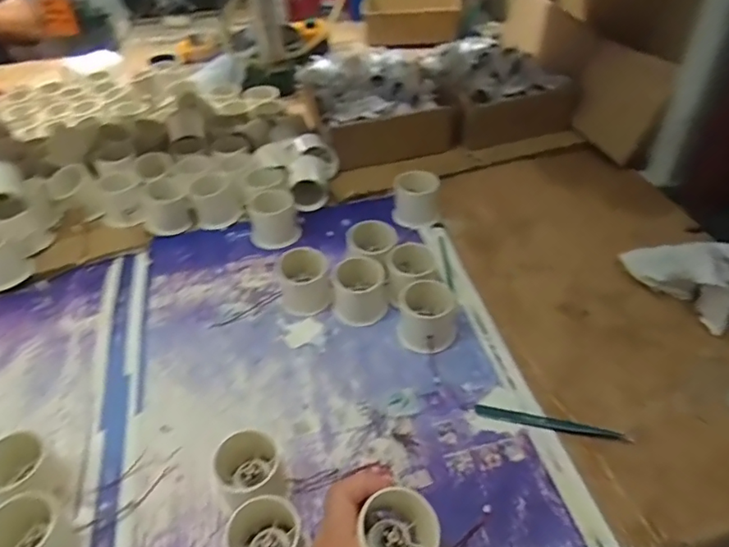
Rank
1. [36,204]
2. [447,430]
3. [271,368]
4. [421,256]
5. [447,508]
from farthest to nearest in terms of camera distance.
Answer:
[36,204] → [421,256] → [271,368] → [447,430] → [447,508]

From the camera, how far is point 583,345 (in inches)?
19.95

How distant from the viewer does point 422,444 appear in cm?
45.5

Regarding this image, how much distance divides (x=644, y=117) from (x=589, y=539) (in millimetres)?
576

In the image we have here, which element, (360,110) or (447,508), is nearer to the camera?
(447,508)

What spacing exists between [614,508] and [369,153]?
23.23 inches

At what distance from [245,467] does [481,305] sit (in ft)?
0.94

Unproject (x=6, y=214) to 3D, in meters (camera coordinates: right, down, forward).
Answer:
(-0.429, -0.070, 0.633)

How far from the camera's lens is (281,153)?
28.70 inches

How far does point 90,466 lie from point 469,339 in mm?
363

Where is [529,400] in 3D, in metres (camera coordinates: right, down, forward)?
(0.150, 0.115, 0.479)

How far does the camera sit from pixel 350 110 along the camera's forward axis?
724 mm

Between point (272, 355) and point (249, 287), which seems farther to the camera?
point (249, 287)

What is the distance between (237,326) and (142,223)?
0.21 metres

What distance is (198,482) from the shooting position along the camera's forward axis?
1.435 ft

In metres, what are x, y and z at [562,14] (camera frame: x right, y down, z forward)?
(0.303, -0.396, 0.809)

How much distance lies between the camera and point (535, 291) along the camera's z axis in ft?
1.86

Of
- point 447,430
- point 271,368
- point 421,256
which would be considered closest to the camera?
point 447,430

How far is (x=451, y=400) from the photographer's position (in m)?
0.48

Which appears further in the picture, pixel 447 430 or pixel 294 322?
pixel 294 322

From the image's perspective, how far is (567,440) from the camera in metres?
0.45

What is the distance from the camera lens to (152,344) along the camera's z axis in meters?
0.54

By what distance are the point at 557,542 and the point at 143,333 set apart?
1.396 ft
